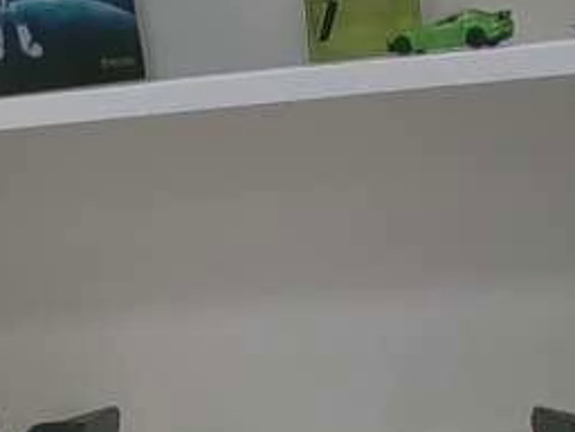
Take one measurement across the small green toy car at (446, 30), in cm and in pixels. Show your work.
Real span ≈ 7.3 cm
Edge pixels: (401, 35), (513, 25)
Span in the image = √((513 - 401)² + (35 - 25)²) = 112 px
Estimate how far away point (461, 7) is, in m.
0.675
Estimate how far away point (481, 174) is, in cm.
73.1
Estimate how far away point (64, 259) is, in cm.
78.2
